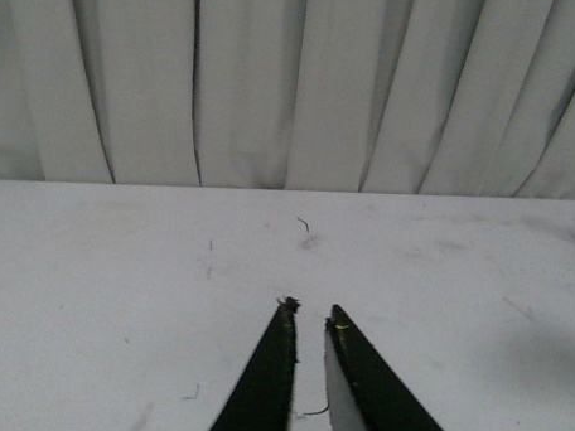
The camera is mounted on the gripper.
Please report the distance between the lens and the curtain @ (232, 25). 558 millimeters
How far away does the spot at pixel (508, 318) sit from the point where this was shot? 535 millimeters
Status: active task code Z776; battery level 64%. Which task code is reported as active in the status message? The active task code is Z776.
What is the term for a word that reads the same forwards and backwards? Such a word is called a palindrome.
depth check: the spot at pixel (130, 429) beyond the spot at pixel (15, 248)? no
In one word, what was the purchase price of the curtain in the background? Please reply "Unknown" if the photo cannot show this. Unknown
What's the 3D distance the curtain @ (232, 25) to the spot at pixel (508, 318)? 433 millimeters
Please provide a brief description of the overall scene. A pale, flat surface with scattered dark marks extends across the lower part of the view. Behind it hangs a light grey curtain with vertical folds, and two dark gripper fingers reach in from the bottom edge.
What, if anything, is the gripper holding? The gripper does not appear to be holding any object.
